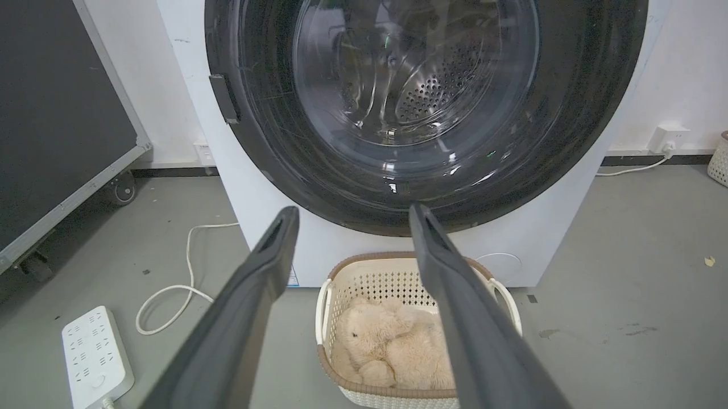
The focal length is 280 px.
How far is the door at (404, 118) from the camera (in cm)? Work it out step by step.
True size: about 48.0 cm
Edge pixels: (224, 118), (610, 118)
Size in the image = 610 - 224 = 386 px
Depth = focal length * true size / size in the image = 280 * 48.0 / 386 = 34.8 cm
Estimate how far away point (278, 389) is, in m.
0.50
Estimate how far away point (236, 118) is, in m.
0.36
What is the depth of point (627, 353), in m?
0.51
